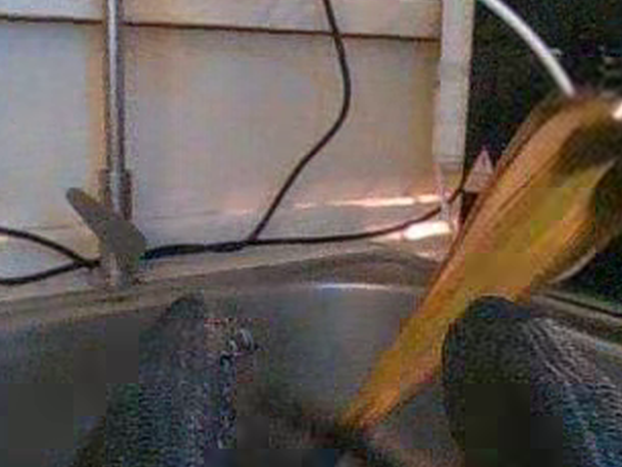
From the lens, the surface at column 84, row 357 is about 22.8 inches away.
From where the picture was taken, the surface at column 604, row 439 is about 2.8 inches away.
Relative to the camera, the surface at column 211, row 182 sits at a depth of 29.0 inches.
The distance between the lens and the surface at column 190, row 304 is 3.9 inches.
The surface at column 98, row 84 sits 25.3 inches from the camera.
